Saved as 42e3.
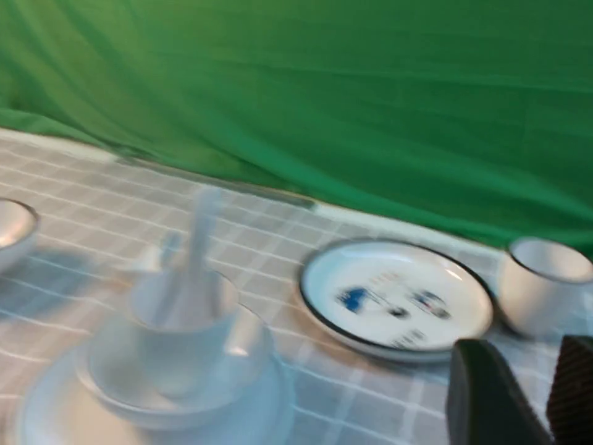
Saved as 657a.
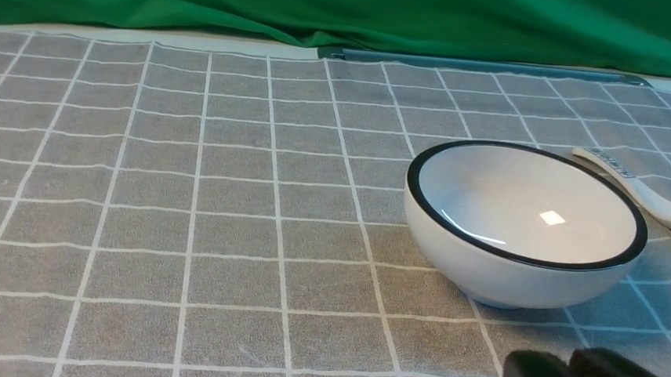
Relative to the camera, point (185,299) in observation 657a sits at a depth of 32.8 centimetres.
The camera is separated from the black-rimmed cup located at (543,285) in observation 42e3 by 47.2 centimetres.
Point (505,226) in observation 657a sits 37.9 centimetres from the camera.
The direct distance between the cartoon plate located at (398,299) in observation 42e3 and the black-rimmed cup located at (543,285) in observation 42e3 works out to 13.3 centimetres.
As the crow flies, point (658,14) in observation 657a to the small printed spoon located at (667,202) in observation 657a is 26.4 centimetres.
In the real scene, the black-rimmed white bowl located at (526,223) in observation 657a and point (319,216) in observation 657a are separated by 11.2 centimetres, point to point.
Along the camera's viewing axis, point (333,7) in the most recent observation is 62.3 centimetres out.
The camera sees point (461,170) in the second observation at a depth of 38.7 centimetres.
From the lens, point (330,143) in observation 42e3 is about 70.8 centimetres away.
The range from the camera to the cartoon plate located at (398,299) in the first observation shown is 54.0 centimetres.
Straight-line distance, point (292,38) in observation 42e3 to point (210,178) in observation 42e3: 21.3 centimetres.
